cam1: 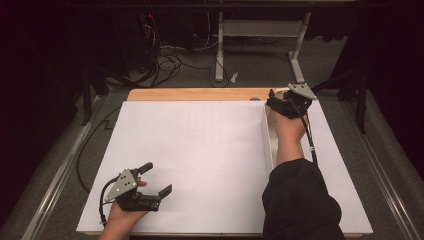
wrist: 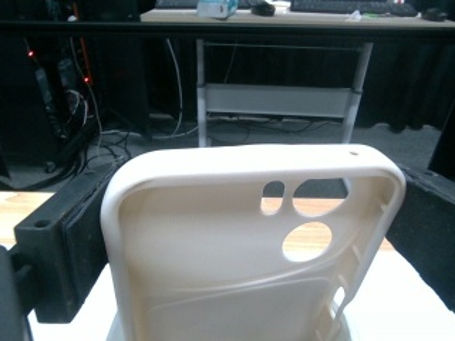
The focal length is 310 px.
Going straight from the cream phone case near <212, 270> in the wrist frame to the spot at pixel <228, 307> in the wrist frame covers 0.025 m.
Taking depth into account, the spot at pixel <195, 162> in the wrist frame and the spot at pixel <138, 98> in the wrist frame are 1.613 m apart.
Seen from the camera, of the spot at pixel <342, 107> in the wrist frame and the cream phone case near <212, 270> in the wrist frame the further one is the spot at pixel <342, 107> in the wrist frame.
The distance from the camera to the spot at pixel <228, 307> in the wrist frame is 0.113 m.
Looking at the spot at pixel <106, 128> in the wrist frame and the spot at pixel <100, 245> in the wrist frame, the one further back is the spot at pixel <106, 128> in the wrist frame.
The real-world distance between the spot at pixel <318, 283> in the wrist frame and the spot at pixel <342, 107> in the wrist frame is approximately 1.599 m.
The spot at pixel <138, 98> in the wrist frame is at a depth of 1.584 m.
